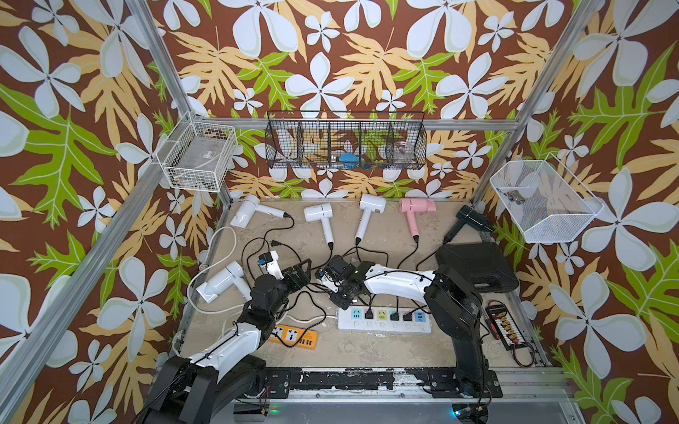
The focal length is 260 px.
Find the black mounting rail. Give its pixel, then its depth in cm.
(443, 383), 75.6 cm
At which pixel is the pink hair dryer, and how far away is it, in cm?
(409, 206), 113.6 cm
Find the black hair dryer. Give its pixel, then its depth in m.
(469, 215), 1.109 m
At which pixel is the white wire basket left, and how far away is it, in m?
(199, 157), 0.865 m
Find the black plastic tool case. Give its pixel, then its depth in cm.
(491, 272), 91.9 cm
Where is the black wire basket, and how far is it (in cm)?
(300, 140), 98.3 cm
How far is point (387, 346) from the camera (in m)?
0.829
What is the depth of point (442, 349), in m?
0.823
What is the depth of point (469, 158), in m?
1.097
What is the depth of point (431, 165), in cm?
112.8
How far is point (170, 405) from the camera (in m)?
0.426
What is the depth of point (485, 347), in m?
0.828
